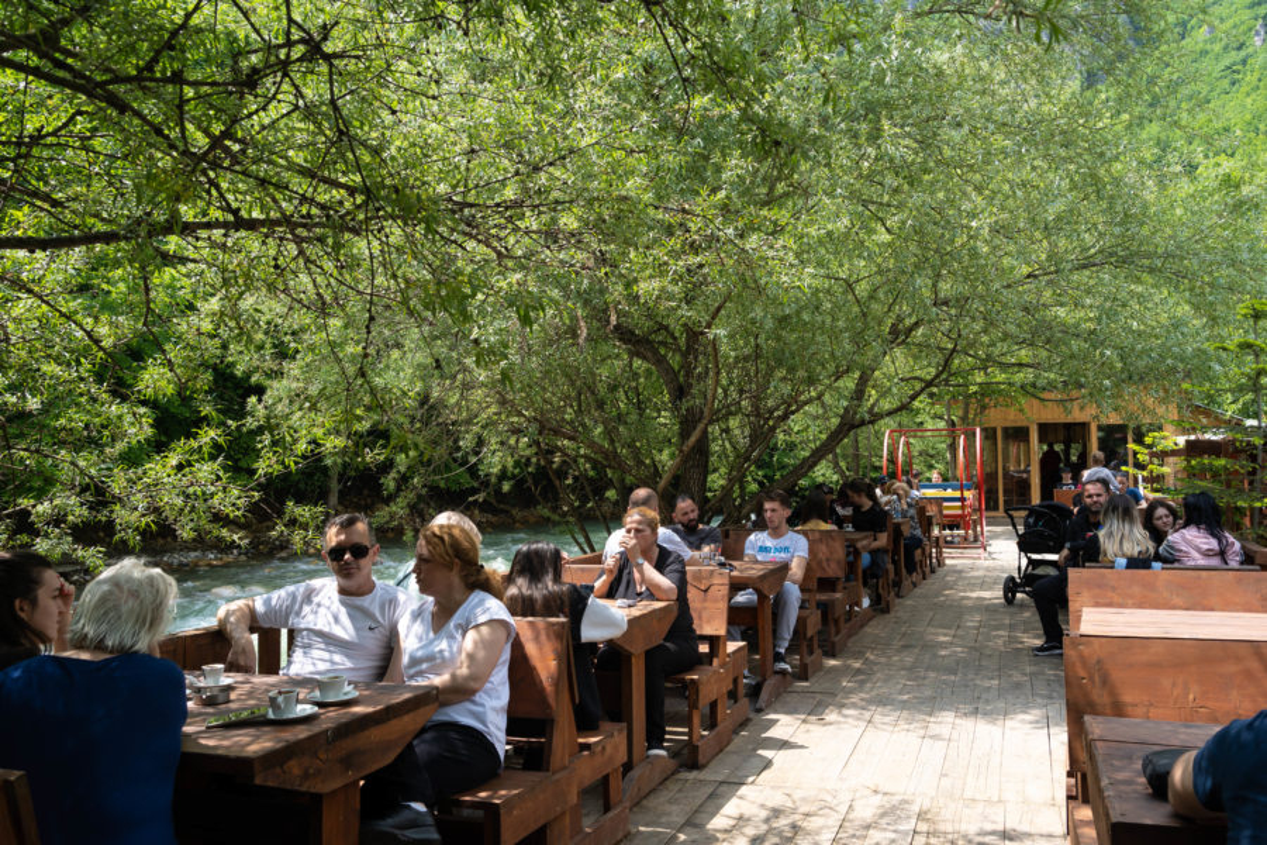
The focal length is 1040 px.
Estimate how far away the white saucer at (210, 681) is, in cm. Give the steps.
Opposite edges: (186, 685), (233, 677)
Actual size ≈ 15.5 cm
Size in the image = √((233 − 186)² + (685 − 677)²) = 48 px
Depth = focal length × actual size / size in the image = 1040 × 15.5 / 48 = 335.8 cm
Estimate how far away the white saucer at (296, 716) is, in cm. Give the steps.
Opposite edges: (266, 718), (318, 708)
Actual size ≈ 14.7 cm
Size in the image = √((318 − 266)² + (718 − 708)²) = 53 px
Depth = focal length × actual size / size in the image = 1040 × 14.7 / 53 = 288.5 cm
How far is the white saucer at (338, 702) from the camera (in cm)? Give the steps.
Opposite edges: (303, 701), (359, 694)
Actual size ≈ 16.3 cm
Size in the image = √((359 − 303)² + (701 − 694)²) = 56 px
Depth = focal length × actual size / size in the image = 1040 × 16.3 / 56 = 302.7 cm
